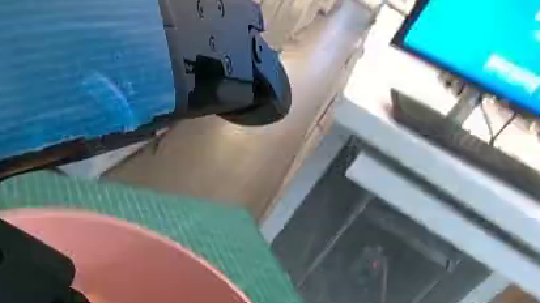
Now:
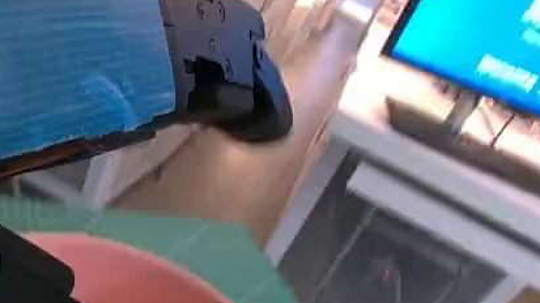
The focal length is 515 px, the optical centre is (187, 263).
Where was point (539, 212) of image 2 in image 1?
[529, 213]
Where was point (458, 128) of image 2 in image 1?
[459, 124]
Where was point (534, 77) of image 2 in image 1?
[538, 79]
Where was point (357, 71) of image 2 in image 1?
[364, 55]
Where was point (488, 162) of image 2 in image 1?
[485, 160]
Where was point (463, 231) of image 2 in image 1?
[455, 227]
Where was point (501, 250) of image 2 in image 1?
[490, 248]
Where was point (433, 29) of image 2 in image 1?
[444, 22]
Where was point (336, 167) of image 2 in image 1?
[336, 153]
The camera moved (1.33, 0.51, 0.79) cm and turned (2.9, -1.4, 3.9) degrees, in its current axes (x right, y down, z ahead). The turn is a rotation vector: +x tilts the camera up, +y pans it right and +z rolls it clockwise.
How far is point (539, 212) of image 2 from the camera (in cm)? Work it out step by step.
In image 1: (529, 213)
Lens distortion: small
With the camera's turn undone = (529, 213) rotated by (-2.9, 1.4, -3.9) degrees = (542, 215)
Disparity in x = 542 - 539 = 3 px, too small to triangulate
Depth ≈ 97.3 cm
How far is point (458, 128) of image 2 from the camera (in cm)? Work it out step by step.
In image 1: (459, 124)
Lens distortion: small
With the camera's turn undone = (459, 124) rotated by (-2.9, 1.4, -3.9) degrees = (462, 131)
Disparity in x = 462 - 458 = 4 px, too small to triangulate
Depth ≈ 115.7 cm
